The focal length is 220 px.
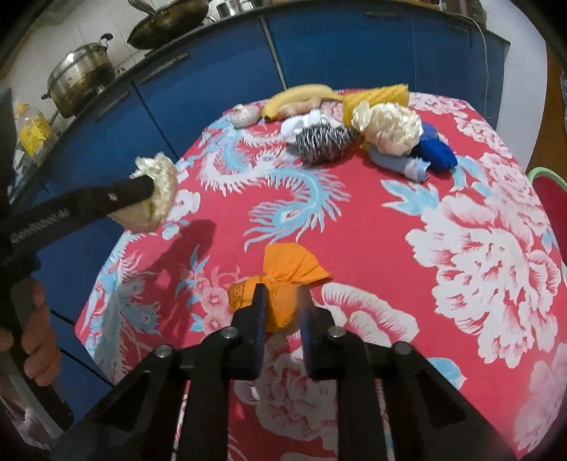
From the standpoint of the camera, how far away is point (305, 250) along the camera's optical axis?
6.21 inches

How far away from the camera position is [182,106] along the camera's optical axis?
48.4cm

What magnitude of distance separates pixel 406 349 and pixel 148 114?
70.3 centimetres

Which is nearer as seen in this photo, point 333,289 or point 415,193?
point 333,289

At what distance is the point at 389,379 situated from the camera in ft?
0.198

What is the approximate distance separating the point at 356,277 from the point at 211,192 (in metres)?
0.195

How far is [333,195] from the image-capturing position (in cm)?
19.3

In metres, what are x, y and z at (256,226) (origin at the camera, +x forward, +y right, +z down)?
(0.197, -0.023, -0.008)

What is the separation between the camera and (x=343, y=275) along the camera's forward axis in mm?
147

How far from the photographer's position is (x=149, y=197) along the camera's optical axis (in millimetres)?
136

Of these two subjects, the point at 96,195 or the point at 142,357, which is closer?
the point at 96,195

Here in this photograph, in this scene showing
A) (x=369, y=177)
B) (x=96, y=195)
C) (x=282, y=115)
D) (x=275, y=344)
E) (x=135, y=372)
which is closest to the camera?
(x=135, y=372)

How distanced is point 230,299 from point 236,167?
7.42 inches

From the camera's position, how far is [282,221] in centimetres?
19.2

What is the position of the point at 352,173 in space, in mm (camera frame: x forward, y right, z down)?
(206, 71, -62)

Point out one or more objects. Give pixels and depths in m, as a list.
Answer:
- orange crumpled paper ball (280,280): 0.141 m
- red floral tablecloth (461,248): 0.127 m

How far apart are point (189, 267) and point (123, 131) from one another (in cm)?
58.6

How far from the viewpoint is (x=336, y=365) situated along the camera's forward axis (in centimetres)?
6.6
